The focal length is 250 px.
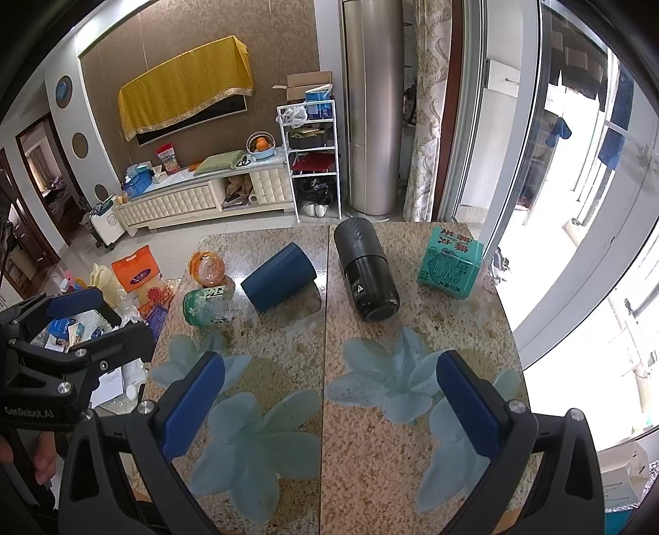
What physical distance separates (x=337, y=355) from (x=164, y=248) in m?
2.021

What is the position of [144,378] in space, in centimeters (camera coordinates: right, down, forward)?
(-60.5, 31.8, 60.3)

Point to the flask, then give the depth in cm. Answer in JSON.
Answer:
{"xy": [367, 274], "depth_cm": 37.3}

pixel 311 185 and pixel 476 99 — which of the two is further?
pixel 311 185

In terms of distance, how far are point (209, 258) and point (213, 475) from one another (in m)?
0.374

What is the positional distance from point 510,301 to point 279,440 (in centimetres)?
146.2

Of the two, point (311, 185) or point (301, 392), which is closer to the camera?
point (301, 392)

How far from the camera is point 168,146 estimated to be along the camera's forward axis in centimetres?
156.7

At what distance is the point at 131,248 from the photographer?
1839 millimetres

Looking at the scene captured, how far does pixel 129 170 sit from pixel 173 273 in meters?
1.253

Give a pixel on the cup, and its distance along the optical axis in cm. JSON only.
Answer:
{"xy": [278, 277], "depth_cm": 39.9}

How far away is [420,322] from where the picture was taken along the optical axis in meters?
0.390

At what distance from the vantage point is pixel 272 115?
1.507 meters

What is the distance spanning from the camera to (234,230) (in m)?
1.803

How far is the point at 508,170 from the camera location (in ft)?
2.602

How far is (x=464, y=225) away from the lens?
0.535 metres

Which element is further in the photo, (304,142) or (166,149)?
(166,149)

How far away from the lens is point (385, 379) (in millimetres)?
336

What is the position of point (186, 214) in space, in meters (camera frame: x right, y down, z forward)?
(-1.225, -0.552, 1.819)
